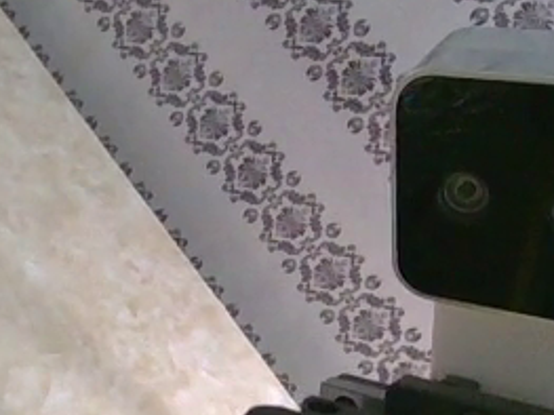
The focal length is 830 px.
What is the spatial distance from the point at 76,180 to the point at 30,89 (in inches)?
4.02

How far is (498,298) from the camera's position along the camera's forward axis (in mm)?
142

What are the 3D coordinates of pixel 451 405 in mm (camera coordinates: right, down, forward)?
(32, 36, 149)

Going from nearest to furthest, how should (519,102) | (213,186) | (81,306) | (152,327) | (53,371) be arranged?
(519,102)
(53,371)
(81,306)
(152,327)
(213,186)

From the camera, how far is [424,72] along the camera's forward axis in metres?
0.13

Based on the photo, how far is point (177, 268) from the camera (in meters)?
0.73

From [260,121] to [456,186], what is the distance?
649 mm

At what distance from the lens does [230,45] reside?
782 millimetres

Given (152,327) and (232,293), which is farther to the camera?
(232,293)

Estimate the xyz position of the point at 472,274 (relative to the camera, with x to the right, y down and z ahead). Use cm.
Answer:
(3.3, 1.2, 14.2)

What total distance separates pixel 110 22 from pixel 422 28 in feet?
1.00

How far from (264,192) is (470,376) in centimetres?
62.6

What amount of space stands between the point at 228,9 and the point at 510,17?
9.79 inches

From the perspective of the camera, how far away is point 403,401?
0.503 ft

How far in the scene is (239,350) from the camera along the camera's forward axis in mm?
715

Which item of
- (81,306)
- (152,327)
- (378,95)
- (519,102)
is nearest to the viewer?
(519,102)

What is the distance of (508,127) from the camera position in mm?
129

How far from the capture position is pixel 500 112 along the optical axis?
12.9cm

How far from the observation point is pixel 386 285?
2.477ft

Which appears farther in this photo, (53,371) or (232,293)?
(232,293)

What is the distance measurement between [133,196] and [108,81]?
0.15 metres

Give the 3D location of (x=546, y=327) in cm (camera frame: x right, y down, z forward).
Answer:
(5.0, 2.2, 15.5)

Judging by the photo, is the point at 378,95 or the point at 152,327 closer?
the point at 152,327
